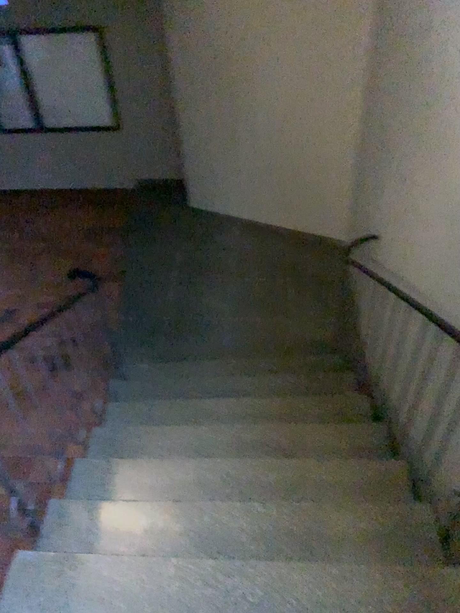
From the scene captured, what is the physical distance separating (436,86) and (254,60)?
7.66 ft

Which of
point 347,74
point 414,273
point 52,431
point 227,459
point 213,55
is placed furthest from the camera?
point 213,55

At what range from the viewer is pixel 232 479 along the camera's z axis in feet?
7.87

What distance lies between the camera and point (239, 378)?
3.66 meters

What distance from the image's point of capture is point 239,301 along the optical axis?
4852 millimetres

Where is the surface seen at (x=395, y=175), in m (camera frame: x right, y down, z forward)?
(1.20, -0.90, 3.68)

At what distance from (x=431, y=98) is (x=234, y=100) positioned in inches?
102

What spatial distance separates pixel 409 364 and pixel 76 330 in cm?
320

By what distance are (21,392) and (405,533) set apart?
133 inches

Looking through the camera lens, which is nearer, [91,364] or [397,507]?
[397,507]

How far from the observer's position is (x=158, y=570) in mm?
1836

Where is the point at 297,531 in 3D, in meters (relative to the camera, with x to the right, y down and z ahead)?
(0.27, 0.92, 2.03)

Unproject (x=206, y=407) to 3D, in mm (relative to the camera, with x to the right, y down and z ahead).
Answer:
(-144, 672, 3199)

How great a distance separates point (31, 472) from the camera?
3.76 meters

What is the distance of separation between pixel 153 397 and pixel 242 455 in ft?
3.18

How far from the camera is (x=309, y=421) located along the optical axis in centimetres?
298

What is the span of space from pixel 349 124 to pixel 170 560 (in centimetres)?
388

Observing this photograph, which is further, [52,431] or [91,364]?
[91,364]

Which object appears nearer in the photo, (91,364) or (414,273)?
(414,273)

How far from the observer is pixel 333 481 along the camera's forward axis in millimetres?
2373

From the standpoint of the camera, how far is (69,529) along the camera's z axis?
209 cm

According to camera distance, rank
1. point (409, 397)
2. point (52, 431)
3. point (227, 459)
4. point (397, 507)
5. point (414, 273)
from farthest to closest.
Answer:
point (52, 431), point (414, 273), point (409, 397), point (227, 459), point (397, 507)

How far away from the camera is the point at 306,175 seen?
4988 mm
